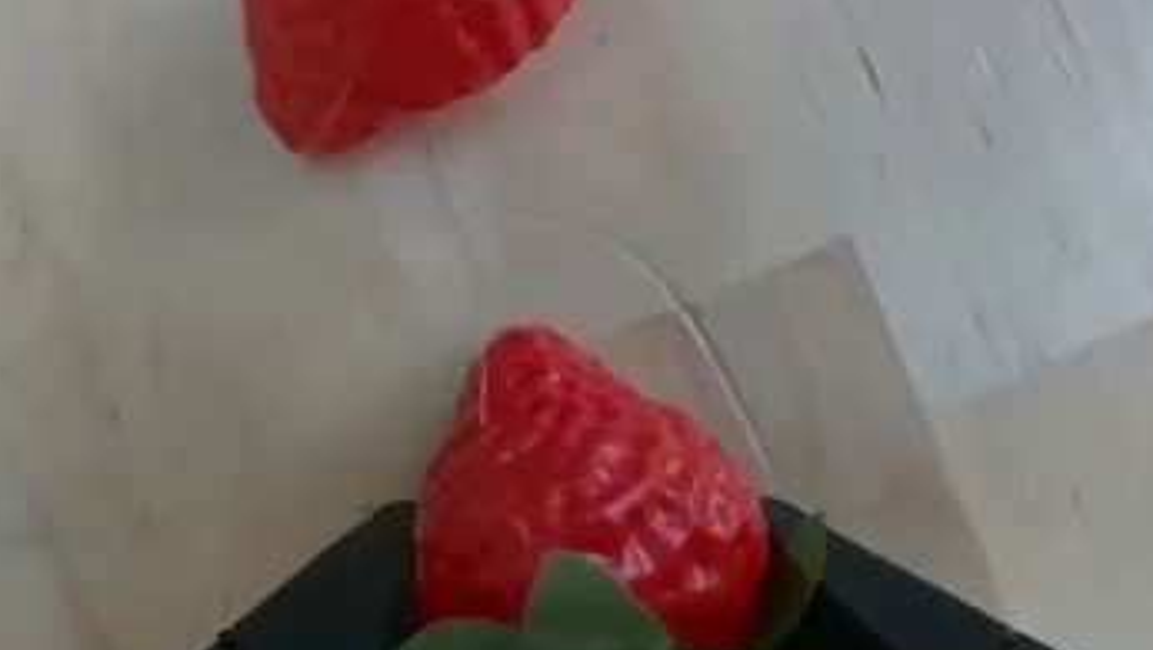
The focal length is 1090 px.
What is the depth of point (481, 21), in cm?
8.5
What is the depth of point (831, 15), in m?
0.110
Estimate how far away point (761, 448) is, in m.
0.111
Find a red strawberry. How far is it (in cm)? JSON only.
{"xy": [578, 468], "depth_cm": 8.6}
